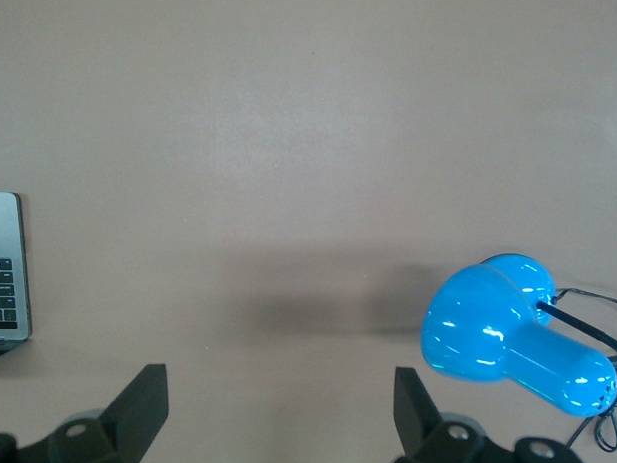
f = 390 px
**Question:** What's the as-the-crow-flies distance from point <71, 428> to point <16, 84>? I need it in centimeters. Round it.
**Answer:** about 58 cm

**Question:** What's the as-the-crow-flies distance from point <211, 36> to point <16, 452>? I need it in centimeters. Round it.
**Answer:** about 52 cm

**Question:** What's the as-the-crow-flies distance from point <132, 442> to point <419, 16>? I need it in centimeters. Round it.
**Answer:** about 57 cm

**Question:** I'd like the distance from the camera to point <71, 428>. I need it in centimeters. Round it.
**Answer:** about 10 cm

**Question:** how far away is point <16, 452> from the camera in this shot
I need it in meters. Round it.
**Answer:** about 0.10 m

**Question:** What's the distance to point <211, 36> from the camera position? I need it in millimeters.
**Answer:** about 512 mm

